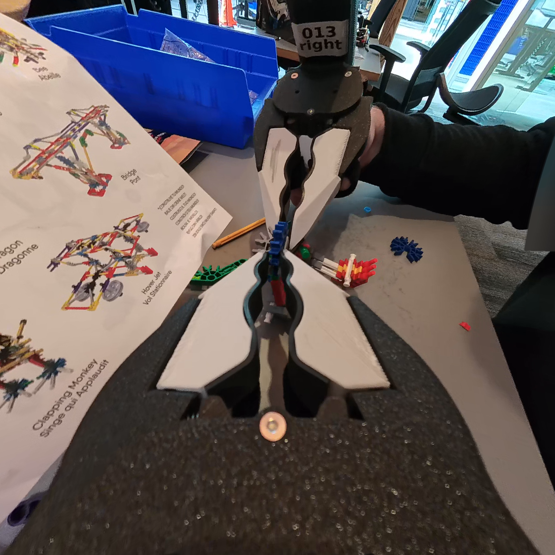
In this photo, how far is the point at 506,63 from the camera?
10.254ft

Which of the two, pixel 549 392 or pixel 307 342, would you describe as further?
pixel 549 392

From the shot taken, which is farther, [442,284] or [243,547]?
[442,284]

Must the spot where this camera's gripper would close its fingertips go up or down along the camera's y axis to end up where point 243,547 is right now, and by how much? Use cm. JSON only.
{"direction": "down", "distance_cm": 5.8}

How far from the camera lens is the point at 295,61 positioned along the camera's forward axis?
4.171 ft

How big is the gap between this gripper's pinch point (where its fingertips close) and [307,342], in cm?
8.5

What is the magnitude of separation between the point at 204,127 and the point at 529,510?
0.515 metres

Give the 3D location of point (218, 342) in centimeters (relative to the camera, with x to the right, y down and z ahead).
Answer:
(-1.9, 2.1, 7.6)

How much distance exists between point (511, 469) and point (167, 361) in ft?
0.817

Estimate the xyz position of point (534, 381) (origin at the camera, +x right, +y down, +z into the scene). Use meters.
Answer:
(0.262, 0.107, 0.238)

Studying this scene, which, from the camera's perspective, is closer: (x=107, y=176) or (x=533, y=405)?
(x=107, y=176)

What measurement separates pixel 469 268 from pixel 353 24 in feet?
0.895

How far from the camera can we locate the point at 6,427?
7.3 cm

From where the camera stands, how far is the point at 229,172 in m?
0.334

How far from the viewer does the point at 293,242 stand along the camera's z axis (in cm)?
17.0

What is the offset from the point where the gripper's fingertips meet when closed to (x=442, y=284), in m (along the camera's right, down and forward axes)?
(0.185, 0.024, 0.111)

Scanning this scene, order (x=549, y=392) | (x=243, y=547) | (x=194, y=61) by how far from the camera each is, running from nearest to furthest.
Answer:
(x=243, y=547) < (x=549, y=392) < (x=194, y=61)

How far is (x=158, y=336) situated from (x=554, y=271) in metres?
0.408

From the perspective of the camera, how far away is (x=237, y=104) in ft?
1.045

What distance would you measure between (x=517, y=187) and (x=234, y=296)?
38.8 centimetres

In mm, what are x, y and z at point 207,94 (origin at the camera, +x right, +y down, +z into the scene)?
(-95, -248, 314)

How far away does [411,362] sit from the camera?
0.228 feet

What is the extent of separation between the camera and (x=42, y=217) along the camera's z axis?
8.7cm

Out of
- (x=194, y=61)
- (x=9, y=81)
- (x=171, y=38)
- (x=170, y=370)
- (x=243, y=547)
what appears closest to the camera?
(x=243, y=547)

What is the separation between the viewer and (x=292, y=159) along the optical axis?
18.5 cm

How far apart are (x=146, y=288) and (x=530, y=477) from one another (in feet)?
0.929

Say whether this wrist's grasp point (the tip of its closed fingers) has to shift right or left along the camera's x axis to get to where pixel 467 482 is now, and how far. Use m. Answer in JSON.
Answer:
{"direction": "right", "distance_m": 0.038}
